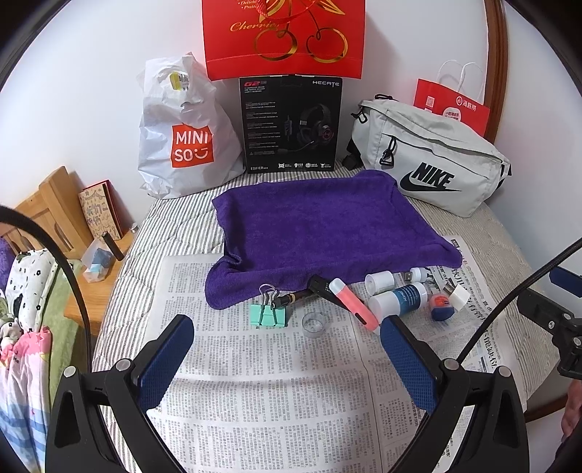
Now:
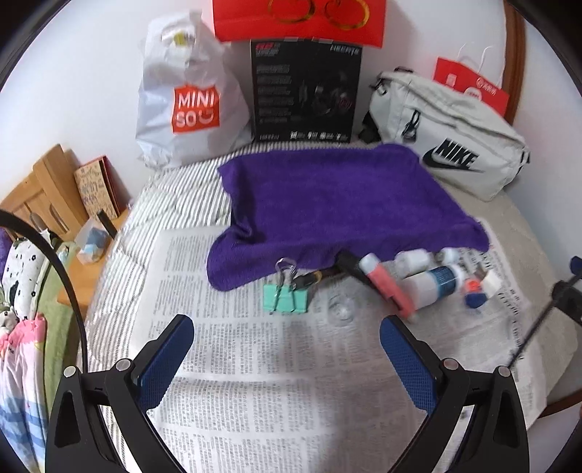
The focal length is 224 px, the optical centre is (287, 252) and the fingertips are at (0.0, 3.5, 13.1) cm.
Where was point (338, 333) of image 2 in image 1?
[312, 343]
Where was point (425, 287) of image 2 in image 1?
[387, 305]
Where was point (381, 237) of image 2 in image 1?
[352, 262]
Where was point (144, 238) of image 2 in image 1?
[150, 263]
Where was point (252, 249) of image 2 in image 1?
[241, 275]
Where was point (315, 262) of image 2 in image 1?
[293, 285]
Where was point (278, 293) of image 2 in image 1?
[262, 310]
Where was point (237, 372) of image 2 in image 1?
[229, 374]
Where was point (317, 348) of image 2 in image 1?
[294, 355]
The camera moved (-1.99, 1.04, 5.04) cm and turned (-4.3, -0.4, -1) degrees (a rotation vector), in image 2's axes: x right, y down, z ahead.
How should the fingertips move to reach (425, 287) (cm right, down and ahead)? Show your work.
Same point in image 1: (387, 305)
Lens distortion: too large to triangulate
Depth by eye ≈ 18.9 cm
Right of the camera ≈ 13.6 cm
Down from the camera ≈ 3.4 cm
Offset = (right, down, depth) - fingertips = (13.6, 3.4, 18.9) - (0.0, 3.5, 13.1) = (13.6, -0.1, 5.8) cm
Between the fingers? no
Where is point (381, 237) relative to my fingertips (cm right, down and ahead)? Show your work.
Same point in image 1: (352, 262)
Lens distortion: too large to triangulate
Depth by eye ≈ 22.4 cm
Right of the camera ≈ 10.1 cm
Down from the camera ≈ -1.7 cm
Offset = (right, down, depth) - fingertips = (10.1, -1.7, 22.4) - (0.0, 3.5, 13.1) = (10.1, -5.2, 9.3) cm
Between the fingers? no
